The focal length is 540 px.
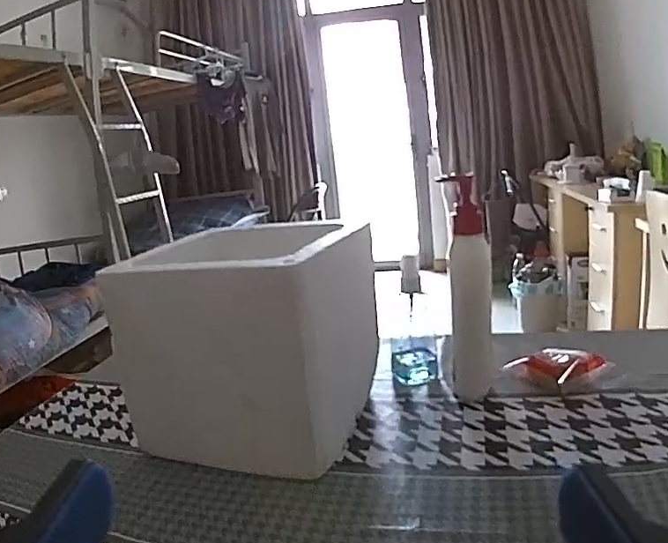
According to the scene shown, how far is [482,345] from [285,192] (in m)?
3.632

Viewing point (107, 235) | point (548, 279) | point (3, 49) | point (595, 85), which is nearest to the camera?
point (3, 49)

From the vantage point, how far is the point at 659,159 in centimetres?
226.1

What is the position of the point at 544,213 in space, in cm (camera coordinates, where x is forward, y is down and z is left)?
(311.8, -36.6, -127.9)

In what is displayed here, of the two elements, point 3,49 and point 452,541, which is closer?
point 452,541

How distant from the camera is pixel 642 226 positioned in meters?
1.349

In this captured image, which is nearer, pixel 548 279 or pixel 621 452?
pixel 621 452

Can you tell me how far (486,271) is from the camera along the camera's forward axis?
0.447 meters

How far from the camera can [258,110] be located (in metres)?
3.730

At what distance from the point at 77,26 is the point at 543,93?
3255 millimetres

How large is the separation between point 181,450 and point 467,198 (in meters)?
0.313

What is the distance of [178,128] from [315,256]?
13.513 ft

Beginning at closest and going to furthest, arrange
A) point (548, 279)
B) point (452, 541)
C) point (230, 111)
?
point (452, 541)
point (548, 279)
point (230, 111)

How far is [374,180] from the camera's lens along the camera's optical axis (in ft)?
13.315

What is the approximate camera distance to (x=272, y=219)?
3983 millimetres

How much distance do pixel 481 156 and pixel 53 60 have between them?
112.86 inches

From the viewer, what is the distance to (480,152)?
3686 millimetres

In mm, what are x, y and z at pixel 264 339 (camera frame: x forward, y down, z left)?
(343, 44, 44)

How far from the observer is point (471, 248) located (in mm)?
442

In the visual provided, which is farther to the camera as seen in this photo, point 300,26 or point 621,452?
point 300,26

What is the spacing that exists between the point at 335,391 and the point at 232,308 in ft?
0.344

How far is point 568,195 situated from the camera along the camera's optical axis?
252.1 centimetres

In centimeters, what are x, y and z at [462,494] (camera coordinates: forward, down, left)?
(33.1, 14.8, -8.6)
